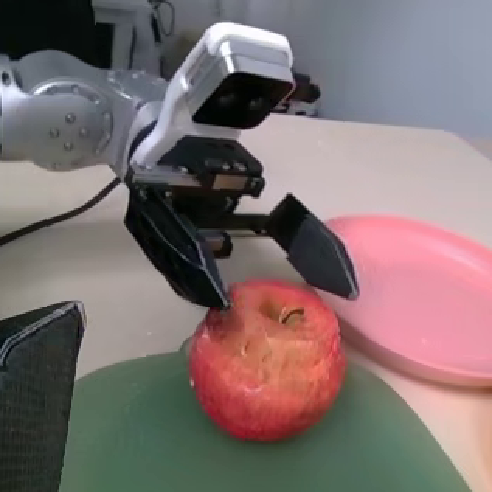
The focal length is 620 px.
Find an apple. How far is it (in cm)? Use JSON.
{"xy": [267, 359], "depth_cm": 27.8}
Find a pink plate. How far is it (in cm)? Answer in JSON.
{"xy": [429, 283], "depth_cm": 47.2}
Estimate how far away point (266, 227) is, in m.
0.38
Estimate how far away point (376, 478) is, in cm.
30.7
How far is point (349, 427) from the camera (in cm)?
33.3
